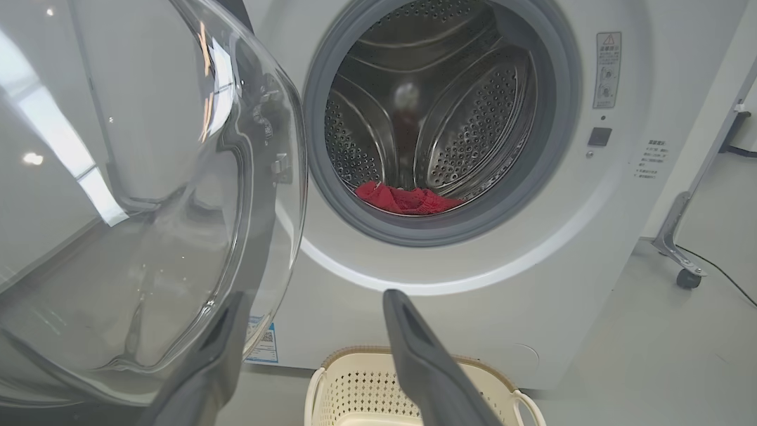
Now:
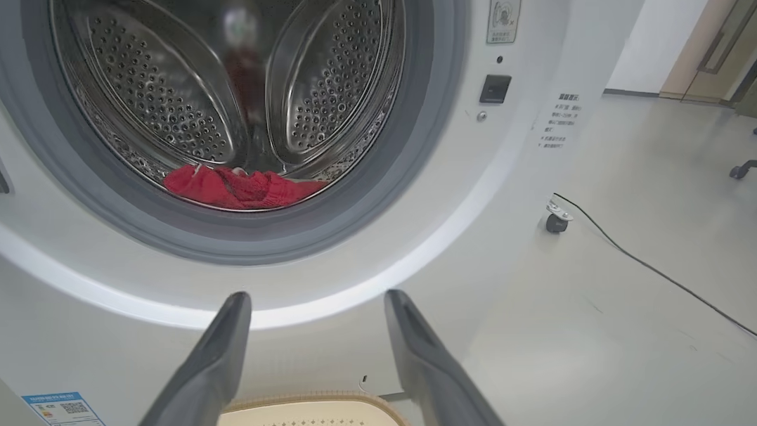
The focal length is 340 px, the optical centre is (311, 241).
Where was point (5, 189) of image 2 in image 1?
[289, 178]
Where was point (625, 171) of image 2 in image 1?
out of view
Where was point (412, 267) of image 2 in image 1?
[527, 263]
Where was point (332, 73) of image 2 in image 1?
[470, 128]
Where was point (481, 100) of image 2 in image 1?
[589, 144]
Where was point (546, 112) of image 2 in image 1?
[639, 152]
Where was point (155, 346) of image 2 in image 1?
[334, 295]
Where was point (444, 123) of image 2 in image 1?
[560, 158]
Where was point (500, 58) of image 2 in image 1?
[603, 117]
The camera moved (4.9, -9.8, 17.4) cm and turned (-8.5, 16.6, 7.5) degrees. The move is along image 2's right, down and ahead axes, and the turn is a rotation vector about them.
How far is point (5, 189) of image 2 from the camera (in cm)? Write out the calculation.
Match in image 1: (289, 178)
Lens distortion: too large to triangulate
Depth ≈ 23.4 cm
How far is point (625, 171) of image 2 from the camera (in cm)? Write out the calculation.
Match in image 1: out of view, so can't triangulate
Depth ≈ 128.2 cm
